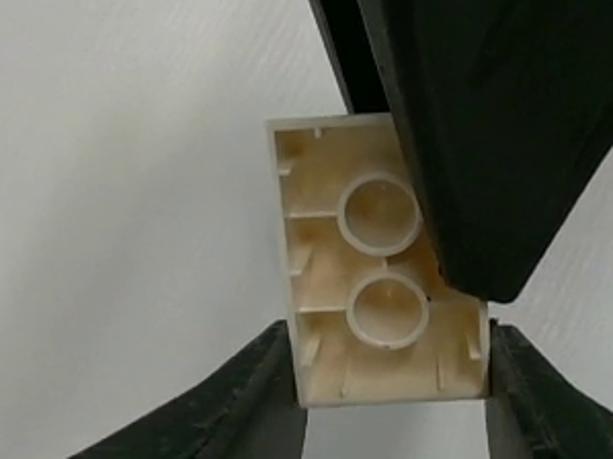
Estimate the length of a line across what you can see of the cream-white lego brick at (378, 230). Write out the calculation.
Real span ~ 4.6 cm
Edges: (368, 116), (395, 400)
Span in pixels = sqrt((395 - 368)**2 + (400 - 116)**2) = 285 px
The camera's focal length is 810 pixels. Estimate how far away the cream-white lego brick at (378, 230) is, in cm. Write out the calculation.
Depth = focal length * real span / span in pixels = 810 * 4.6 / 285 = 13.1 cm
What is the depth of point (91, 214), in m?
0.334
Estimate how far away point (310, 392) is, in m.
0.132
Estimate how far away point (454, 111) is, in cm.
10.3
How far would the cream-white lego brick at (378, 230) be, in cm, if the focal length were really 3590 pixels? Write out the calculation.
Depth = focal length * real span / span in pixels = 3590 * 4.6 / 285 = 57.9 cm
